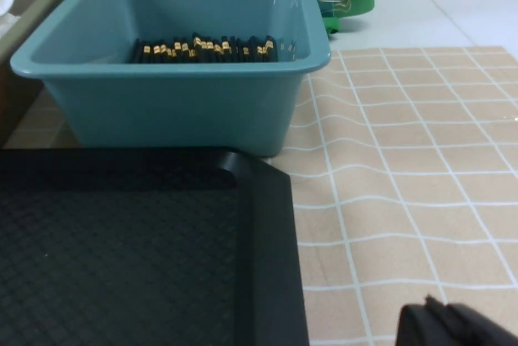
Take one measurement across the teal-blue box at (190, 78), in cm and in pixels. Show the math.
True span ≈ 18.8 cm
Edges: (33, 78), (302, 78)
Span in the image = 302 - 33 = 269 px
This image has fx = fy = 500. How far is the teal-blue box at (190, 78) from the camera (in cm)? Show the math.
Distance = focal length × true span / span in the image = 500 × 18.8 / 269 = 34.9 cm
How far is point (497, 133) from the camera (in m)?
0.446
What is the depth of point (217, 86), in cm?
36.1
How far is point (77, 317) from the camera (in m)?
0.293
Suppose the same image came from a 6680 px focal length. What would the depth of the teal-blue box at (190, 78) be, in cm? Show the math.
Distance = focal length × true span / span in the image = 6680 × 18.8 / 269 = 466.9 cm
